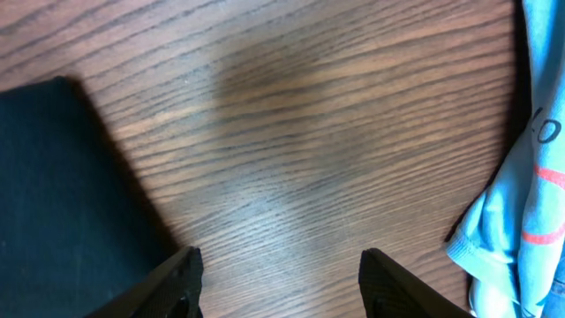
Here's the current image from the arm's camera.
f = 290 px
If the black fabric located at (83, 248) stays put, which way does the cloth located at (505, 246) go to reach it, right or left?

left

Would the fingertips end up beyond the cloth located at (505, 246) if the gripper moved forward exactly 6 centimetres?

No

